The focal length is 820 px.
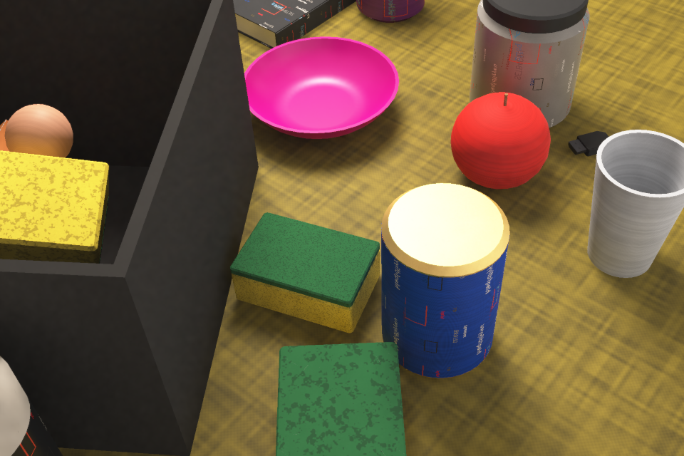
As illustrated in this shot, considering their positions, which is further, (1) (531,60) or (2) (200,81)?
(1) (531,60)

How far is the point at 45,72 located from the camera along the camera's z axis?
2.007 ft

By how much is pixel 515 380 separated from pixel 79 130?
388 mm

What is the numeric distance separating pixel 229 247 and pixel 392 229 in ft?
0.514

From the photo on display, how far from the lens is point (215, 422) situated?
51.2cm

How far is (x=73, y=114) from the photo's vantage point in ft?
2.099

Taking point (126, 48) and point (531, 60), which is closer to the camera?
point (126, 48)

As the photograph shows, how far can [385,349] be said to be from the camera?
50.5cm

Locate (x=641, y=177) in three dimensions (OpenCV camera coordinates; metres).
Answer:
(0.209, -0.035, 0.571)

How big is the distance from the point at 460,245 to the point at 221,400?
0.187 m

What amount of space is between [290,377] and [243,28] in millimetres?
429

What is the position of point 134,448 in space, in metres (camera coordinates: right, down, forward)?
(-0.126, 0.134, 0.496)

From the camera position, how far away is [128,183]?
66.1 centimetres

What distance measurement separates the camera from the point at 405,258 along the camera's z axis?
45.6 cm

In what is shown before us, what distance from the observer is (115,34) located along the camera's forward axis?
22.88 inches

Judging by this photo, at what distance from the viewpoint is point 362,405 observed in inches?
18.83

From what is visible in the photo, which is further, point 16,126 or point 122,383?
point 16,126
